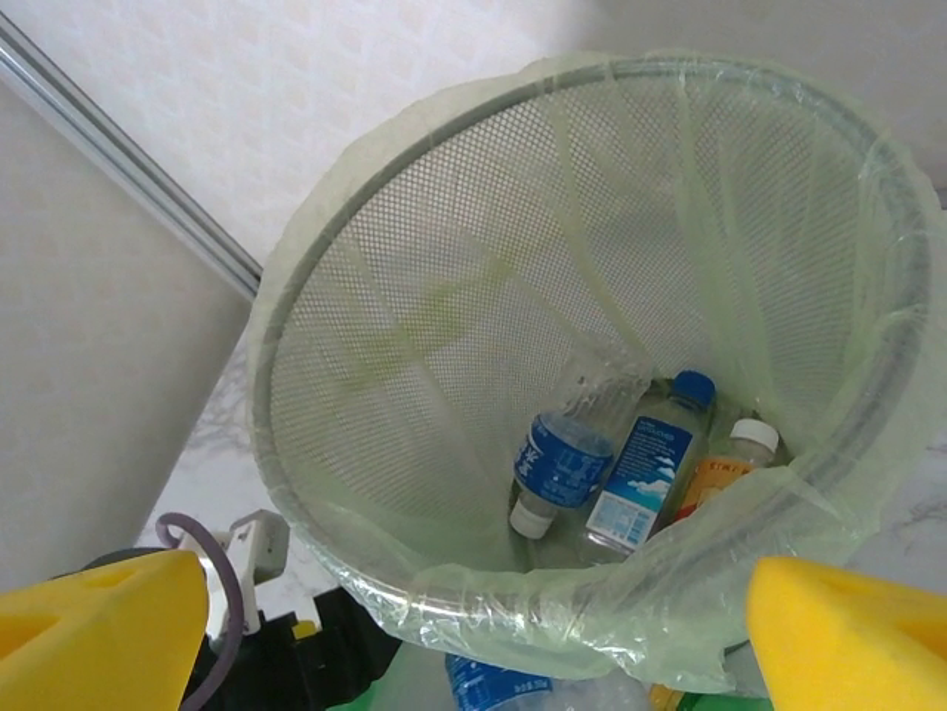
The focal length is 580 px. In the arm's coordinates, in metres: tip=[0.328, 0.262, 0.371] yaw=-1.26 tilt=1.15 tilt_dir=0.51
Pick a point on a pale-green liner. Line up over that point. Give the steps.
Pale-green liner: pixel (710, 222)
Spot straight below the gripper: (597, 670)
Error right in the image ≈ 0.073 m
Error up in the image ≈ 0.223 m
Image right, in the arm's axes = (cos(yaw), sin(yaw)) = (cos(-1.26), sin(-1.26)) = (0.306, -0.952)
Image up, in the arm's axes = (-sin(yaw), cos(yaw)) = (0.952, 0.306)
Move = error right · image right + error up · image up = 0.073 · (0.306, -0.952) + 0.223 · (0.952, 0.306) = (0.235, -0.001) m
Goal = tip + move = (0.328, 0.262) + (0.235, -0.001) = (0.563, 0.261) m
Distance to move = √(0.235² + (-0.001)²) = 0.235 m
Lined up already (within 0.02 m)? 0.235 ≥ 0.02, so no
